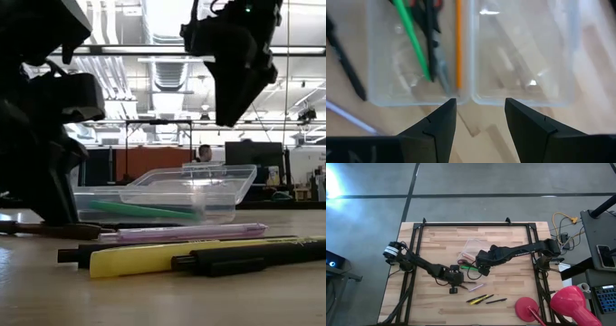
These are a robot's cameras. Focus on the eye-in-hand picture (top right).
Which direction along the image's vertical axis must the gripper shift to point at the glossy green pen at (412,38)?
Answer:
Looks like up.
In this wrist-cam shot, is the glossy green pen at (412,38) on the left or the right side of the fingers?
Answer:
The glossy green pen at (412,38)? left.
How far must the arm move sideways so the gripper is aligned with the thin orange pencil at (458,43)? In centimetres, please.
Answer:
Estimate: 2.9 centimetres to the left.
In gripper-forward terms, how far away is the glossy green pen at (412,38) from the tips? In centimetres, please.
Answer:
11.4 centimetres from the fingertips.
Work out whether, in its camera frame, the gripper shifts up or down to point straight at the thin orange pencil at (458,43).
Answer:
Up, in the camera frame.
